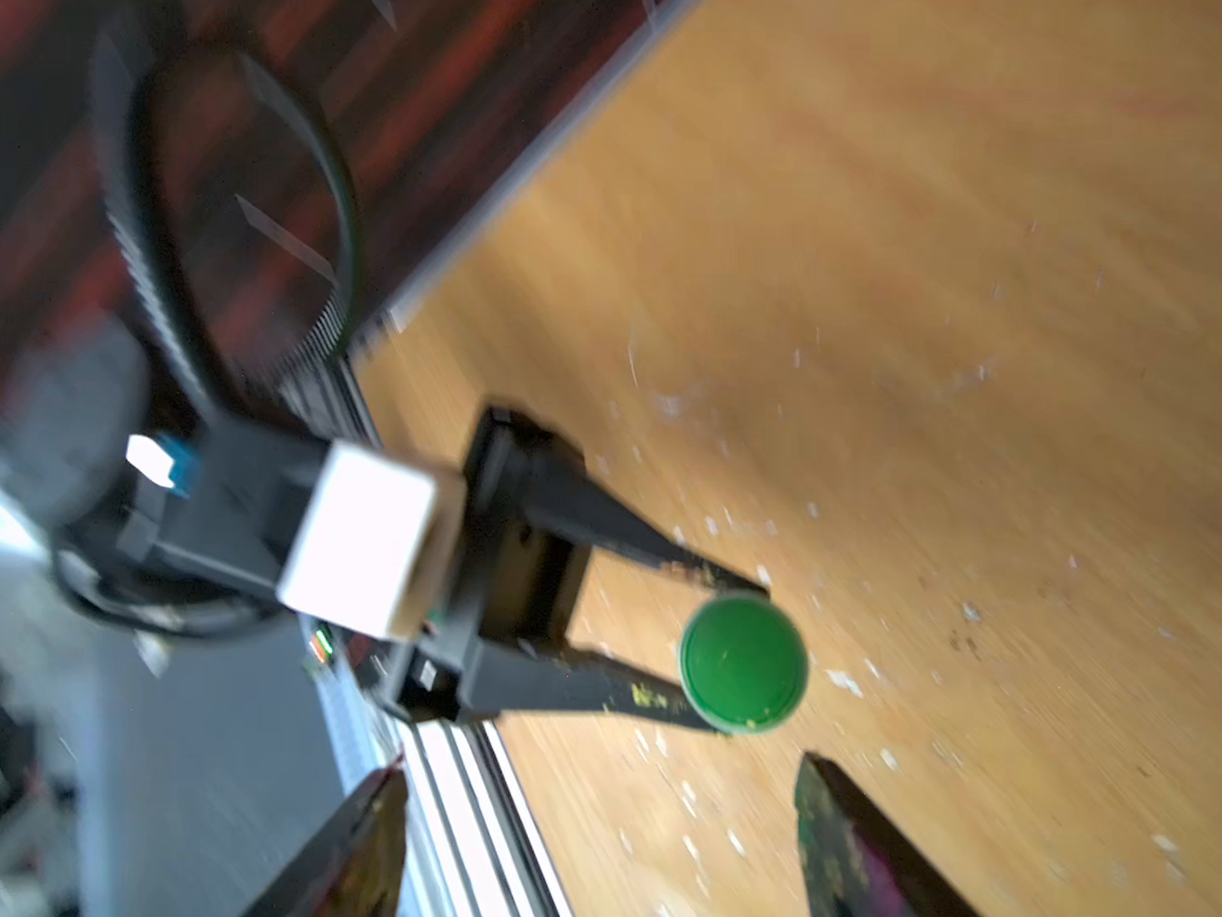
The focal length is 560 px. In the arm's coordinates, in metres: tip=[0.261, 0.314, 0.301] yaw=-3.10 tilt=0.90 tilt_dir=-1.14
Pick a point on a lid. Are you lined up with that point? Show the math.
Lid: pixel (741, 662)
Going straight down, the gripper lands at: (797, 724)
Offset right in the image: about 0.016 m, after correcting for the viewing angle (in raw pixels, the point is left of the landing spot)
Offset up in the image: about 0.023 m
Image right, in the arm's axes = (cos(yaw), sin(yaw)) = (cos(-3.10), sin(-3.10)) = (-0.999, -0.042)
Image up, in the arm's axes = (-sin(yaw), cos(yaw)) = (0.042, -0.999)
Move = offset right * image right + offset up * image up = 0.016 * (-0.999, -0.042) + 0.023 * (0.042, -0.999) = (-0.015, -0.024) m
Goal = tip + move = (0.261, 0.314) + (-0.015, -0.024) = (0.246, 0.290) m
Distance to move = sqrt((-0.015)^2 + (-0.024)^2) = 0.028 m
Lined up (within 0.02 m)? 0.028 >= 0.02, so no
